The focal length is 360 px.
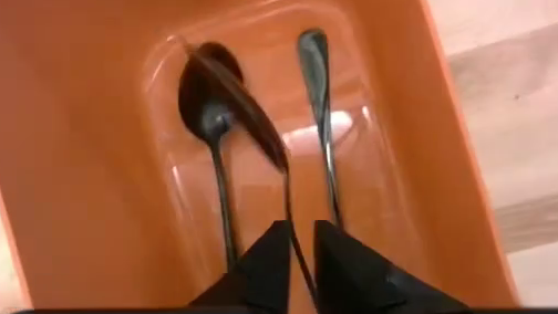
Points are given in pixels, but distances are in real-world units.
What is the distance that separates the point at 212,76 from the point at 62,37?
84 mm

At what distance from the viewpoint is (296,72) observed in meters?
0.240

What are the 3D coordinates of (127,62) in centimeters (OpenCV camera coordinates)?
(-9.9, -6.2, 23.4)

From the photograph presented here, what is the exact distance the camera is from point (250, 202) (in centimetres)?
23.9

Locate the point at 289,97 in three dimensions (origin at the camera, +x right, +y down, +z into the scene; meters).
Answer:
(0.007, -0.039, 0.239)

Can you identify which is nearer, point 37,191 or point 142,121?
point 37,191

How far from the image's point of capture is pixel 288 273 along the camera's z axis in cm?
7.3

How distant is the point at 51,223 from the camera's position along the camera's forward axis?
0.489 feet

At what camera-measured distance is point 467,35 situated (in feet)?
0.776

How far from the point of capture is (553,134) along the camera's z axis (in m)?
0.229

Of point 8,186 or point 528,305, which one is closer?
point 8,186

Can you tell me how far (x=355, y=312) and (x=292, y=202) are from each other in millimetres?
169

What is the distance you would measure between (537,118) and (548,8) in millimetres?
70

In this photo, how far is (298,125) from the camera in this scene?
0.781 ft

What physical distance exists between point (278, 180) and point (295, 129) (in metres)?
0.035

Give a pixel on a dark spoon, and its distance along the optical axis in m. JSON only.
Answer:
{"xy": [244, 105], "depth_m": 0.227}

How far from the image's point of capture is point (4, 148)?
0.139 meters

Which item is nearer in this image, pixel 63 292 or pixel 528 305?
pixel 63 292
